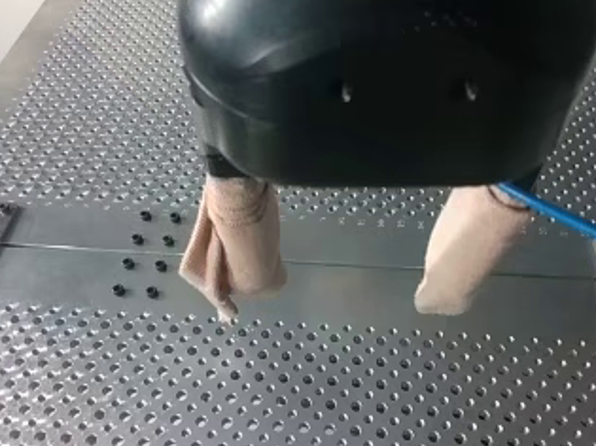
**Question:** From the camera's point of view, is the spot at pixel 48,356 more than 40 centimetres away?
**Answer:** Yes.

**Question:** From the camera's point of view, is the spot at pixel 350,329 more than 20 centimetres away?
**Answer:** Yes.

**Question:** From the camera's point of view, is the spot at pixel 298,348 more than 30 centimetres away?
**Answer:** Yes.

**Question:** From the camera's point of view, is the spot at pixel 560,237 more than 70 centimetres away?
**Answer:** No.

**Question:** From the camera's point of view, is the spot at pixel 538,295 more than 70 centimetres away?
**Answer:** No.

